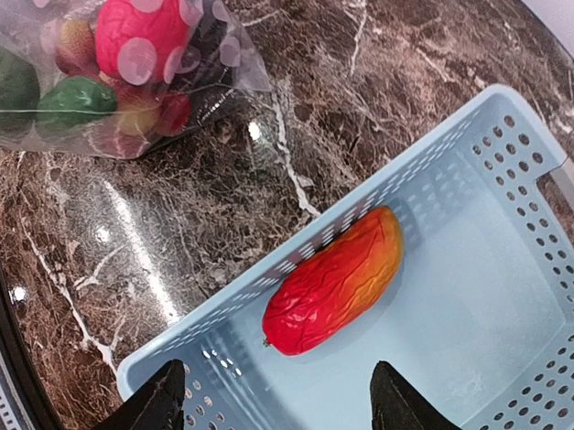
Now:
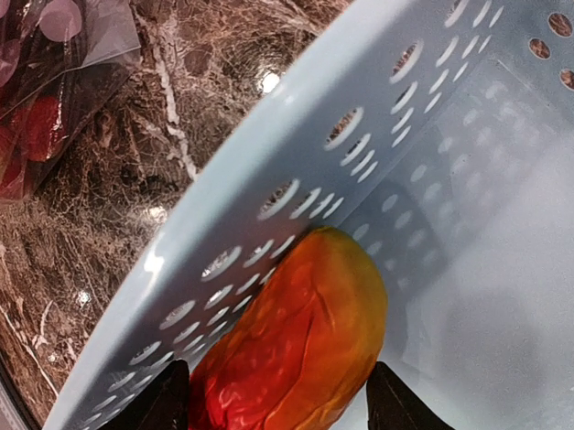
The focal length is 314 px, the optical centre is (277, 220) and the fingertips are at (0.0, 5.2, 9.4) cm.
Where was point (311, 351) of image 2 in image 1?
[375, 250]
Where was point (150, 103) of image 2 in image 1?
[266, 126]
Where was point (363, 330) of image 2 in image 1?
[394, 248]
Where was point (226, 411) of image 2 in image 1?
[325, 274]
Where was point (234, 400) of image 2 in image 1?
[332, 268]
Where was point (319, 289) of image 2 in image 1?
[381, 223]
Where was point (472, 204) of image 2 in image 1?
[435, 216]
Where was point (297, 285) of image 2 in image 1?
[370, 223]
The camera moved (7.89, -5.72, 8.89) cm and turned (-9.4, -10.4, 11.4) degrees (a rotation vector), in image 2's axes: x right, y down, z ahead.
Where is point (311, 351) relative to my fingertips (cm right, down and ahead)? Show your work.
Same point in image 1: (375, 250)
Lens distortion: small
With the camera's turn undone = (375, 250) rotated by (9.4, 10.4, -11.4) degrees = (441, 171)
Disparity in y = 171 - 351 = -180 px
Pixels from centre = 171 - 220 = -49 px
Depth = (focal length · move down - pixels from centre · move ahead) / disparity = (314 · (-5.72) - (-49) · 8.89) / (-180) = (-1796.08 - (-435.61)) / (-180) = -1360.47 / (-180) = 7.6 cm
Right of the camera ≈ 0.9 cm
Down from the camera ≈ 3.4 cm
Offset = (right, down, depth) - fingertips = (0.9, 3.4, 7.6) - (0.0, 5.2, 9.4) = (0.9, -1.8, -1.8) cm
Would the fingertips close on that exact spot? no
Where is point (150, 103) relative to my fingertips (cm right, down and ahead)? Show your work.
Same point in image 1: (266, 126)
Lens distortion: too large to triangulate
Estimated depth ≈ 14.1 cm
Right of the camera ≈ -6.3 cm
Down from the camera ≈ -5.8 cm
Offset = (right, down, depth) - fingertips = (-6.3, -5.8, 14.1) - (0.0, 5.2, 9.4) = (-6.3, -11.0, 4.7) cm
Would the fingertips close on that exact spot? no
